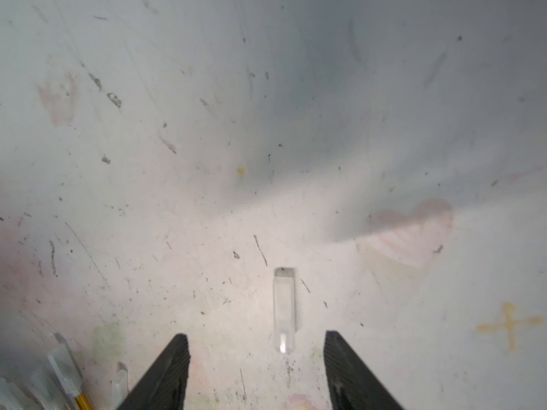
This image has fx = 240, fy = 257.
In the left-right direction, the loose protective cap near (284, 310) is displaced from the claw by 0.8 inches right.
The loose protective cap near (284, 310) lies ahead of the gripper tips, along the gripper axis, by 1.6 inches.
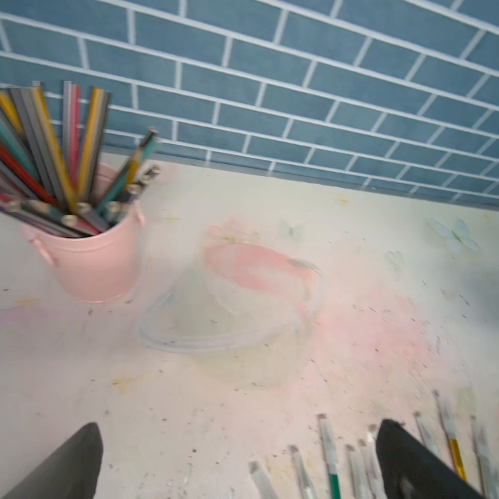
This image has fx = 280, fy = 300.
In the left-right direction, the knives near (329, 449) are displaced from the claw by 3.8 inches right.
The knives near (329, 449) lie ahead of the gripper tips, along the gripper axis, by 4.8 inches.
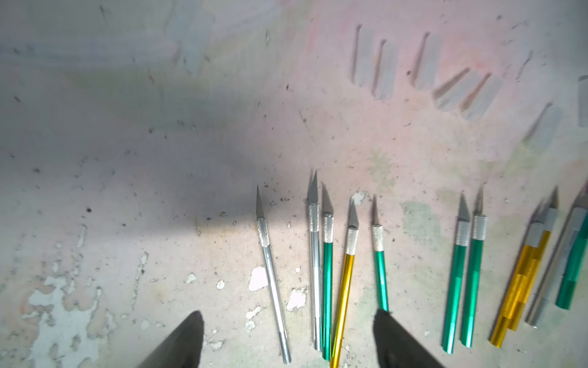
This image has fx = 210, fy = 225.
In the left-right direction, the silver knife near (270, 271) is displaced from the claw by 0.5 inches left.
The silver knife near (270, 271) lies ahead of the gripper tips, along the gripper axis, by 2.3 inches.
